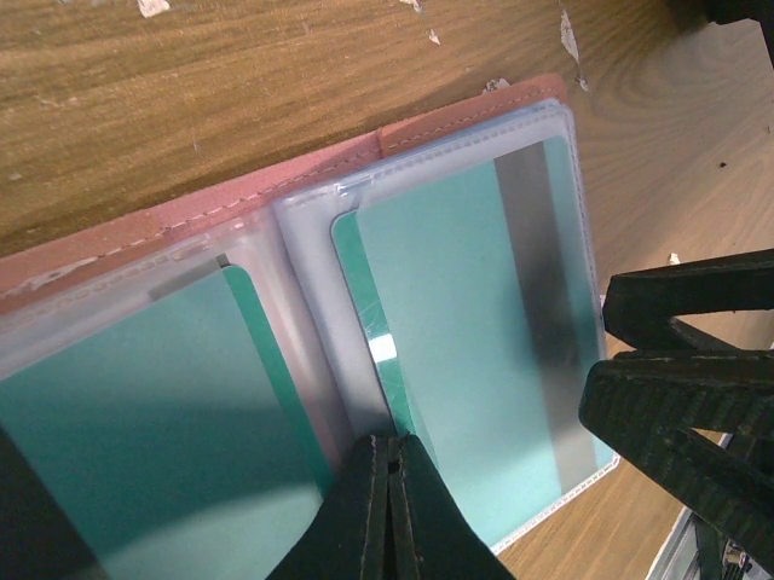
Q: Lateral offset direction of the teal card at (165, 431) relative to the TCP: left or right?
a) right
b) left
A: b)
